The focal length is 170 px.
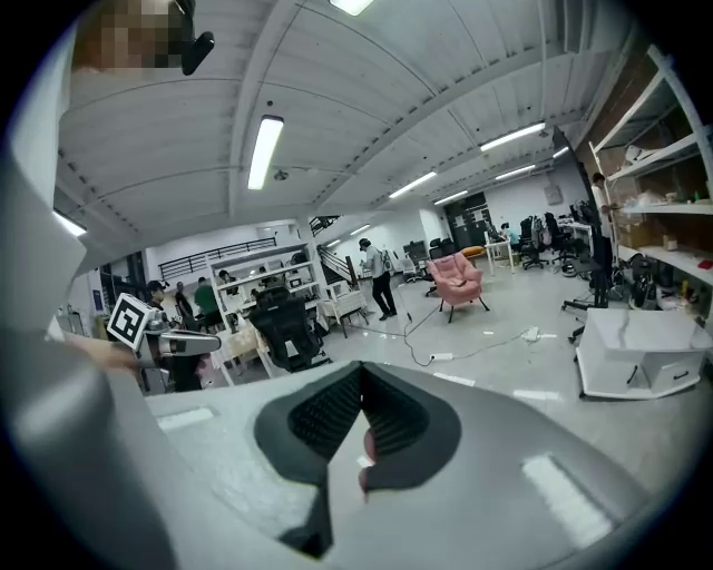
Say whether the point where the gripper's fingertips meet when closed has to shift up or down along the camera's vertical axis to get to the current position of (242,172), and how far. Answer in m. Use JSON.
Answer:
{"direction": "up", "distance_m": 1.672}

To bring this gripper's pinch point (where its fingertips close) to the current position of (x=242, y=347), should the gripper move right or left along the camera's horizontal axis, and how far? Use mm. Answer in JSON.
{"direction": "left", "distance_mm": 1420}

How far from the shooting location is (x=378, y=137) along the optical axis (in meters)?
2.12

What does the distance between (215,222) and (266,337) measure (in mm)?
2977

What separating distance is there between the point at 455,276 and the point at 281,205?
12.661 feet

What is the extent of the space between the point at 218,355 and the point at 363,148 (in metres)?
3.62

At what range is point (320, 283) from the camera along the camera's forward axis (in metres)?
3.61

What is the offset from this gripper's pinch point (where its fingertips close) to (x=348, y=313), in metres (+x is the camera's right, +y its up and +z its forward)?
(-0.166, -0.496, 2.736)

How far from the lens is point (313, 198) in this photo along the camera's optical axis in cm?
370.0

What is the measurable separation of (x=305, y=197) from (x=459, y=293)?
142.14 inches

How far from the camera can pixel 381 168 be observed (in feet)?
10.29

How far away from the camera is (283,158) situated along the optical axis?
2028mm

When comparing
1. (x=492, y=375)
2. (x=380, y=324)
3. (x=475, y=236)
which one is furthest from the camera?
(x=475, y=236)

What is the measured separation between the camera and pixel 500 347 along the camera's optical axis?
129.1 centimetres

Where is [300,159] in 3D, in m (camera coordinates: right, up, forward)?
(-0.899, 1.892, 2.192)

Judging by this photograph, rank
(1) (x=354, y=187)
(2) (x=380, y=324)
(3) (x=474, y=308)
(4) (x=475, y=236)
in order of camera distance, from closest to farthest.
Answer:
(3) (x=474, y=308) → (2) (x=380, y=324) → (1) (x=354, y=187) → (4) (x=475, y=236)

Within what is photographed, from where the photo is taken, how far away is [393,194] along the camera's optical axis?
3700 mm

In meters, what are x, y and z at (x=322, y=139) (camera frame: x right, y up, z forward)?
(-0.498, 1.984, 1.906)

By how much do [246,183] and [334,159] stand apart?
1.52 m

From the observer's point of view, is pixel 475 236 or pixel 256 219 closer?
pixel 256 219

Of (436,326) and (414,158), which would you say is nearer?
(436,326)

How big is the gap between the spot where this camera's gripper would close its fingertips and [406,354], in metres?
1.97

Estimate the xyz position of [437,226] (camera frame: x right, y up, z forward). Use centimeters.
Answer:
(254.5, 177.3, 496.8)

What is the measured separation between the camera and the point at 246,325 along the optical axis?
205.8cm

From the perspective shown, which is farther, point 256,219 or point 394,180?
point 394,180

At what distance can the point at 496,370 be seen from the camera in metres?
1.07

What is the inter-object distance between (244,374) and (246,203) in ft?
10.37
